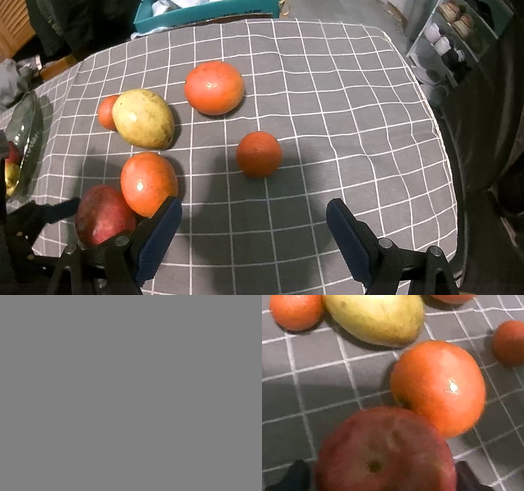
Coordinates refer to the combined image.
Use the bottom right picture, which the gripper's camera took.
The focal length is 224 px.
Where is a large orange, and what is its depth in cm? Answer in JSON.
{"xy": [438, 387], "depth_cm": 11.4}
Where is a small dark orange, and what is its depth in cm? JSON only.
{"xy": [513, 343], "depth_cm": 16.9}
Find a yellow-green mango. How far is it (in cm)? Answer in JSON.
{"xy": [373, 302], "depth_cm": 12.5}
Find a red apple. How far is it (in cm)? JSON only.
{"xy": [384, 474], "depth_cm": 8.7}
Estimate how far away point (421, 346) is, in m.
0.126
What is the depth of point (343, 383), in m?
0.163
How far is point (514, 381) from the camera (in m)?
0.193
